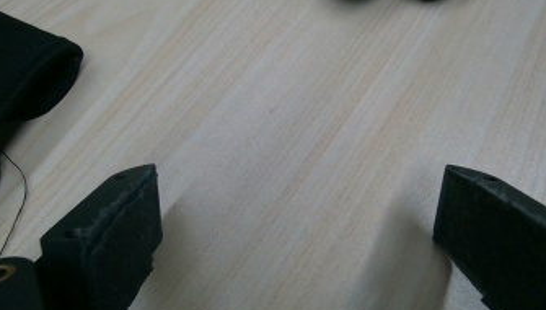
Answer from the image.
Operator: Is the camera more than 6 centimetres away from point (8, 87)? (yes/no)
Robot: yes
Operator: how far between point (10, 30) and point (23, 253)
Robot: 7.6 centimetres
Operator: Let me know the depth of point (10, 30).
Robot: 11.9 centimetres
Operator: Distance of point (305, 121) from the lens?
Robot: 12.2 centimetres
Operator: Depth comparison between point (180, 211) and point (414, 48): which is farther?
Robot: point (414, 48)
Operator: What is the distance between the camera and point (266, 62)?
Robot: 13.2 centimetres
